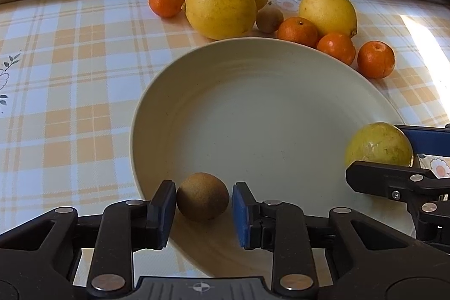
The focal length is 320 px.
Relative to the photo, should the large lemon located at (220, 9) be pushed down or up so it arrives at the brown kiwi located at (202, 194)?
Down
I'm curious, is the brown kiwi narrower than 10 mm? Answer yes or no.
No
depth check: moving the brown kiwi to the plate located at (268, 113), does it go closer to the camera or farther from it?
Farther
